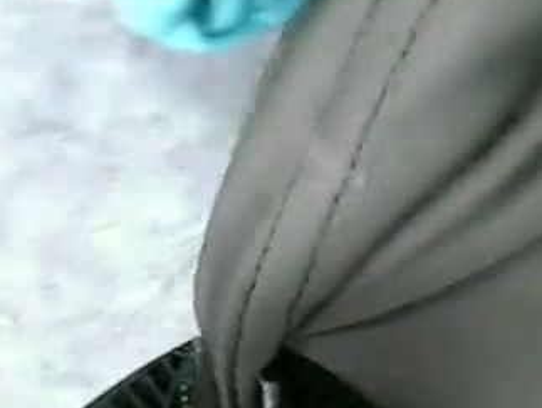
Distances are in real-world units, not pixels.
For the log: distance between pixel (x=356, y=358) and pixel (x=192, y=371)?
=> 3.2 centimetres
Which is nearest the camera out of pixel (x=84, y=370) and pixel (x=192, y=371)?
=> pixel (x=192, y=371)
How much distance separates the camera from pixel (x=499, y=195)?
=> 12.1 centimetres
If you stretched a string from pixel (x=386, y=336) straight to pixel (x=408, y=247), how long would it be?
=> 2.0 centimetres
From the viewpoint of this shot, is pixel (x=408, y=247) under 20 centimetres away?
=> yep
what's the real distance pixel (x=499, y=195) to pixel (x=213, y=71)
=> 5.1 centimetres
